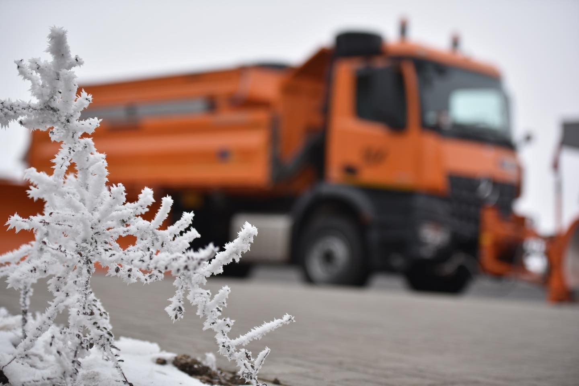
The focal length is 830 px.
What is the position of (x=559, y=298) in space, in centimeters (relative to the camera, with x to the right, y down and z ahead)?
(305, 119, 934)

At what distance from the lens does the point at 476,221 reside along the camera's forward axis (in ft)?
34.5

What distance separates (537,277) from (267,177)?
3926 mm

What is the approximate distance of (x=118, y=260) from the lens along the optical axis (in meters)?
2.30

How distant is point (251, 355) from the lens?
2.59 m

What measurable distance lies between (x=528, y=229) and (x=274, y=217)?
3.57 metres

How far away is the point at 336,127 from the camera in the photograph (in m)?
10.9

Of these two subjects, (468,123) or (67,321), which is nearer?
(67,321)

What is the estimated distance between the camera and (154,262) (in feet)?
7.32

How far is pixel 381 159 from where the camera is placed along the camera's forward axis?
34.3 feet

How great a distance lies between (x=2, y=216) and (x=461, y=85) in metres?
8.37

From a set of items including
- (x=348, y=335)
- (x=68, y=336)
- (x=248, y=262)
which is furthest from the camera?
(x=248, y=262)

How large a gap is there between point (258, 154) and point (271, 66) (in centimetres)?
138

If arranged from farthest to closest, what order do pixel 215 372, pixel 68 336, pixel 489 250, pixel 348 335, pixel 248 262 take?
pixel 248 262
pixel 489 250
pixel 348 335
pixel 215 372
pixel 68 336

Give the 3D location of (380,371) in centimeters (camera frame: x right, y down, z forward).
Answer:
(42, 82, 380)

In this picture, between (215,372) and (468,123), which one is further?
(468,123)

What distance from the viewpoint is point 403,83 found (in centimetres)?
1054

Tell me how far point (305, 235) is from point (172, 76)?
146 inches

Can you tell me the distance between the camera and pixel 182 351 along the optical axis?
379 centimetres

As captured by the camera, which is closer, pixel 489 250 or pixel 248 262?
pixel 489 250

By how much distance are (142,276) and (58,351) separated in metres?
0.31

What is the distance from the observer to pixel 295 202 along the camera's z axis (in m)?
11.8

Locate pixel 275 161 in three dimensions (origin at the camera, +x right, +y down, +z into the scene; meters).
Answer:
(-0.20, -0.45, 11.69)
